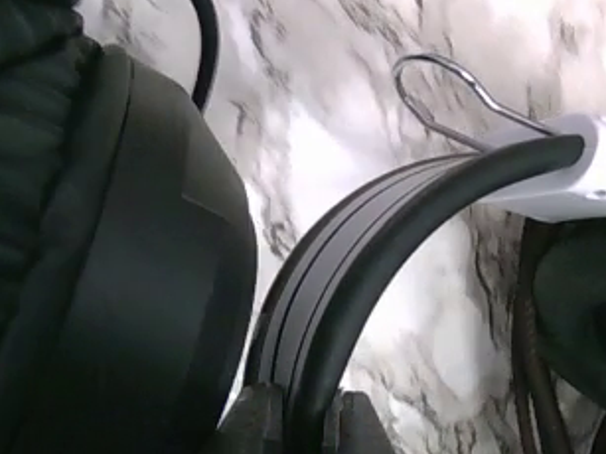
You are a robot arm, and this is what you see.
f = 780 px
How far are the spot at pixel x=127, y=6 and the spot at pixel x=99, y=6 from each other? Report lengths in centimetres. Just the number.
0.7

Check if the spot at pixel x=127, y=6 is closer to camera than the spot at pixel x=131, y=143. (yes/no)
No.

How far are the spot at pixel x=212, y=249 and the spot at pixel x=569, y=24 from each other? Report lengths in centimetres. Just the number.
18.2

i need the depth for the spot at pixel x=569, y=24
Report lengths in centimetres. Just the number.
25.1

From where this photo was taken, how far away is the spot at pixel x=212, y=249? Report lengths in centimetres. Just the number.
11.4

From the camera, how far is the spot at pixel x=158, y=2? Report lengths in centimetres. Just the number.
19.7

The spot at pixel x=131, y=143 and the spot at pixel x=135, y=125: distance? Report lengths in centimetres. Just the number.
0.4

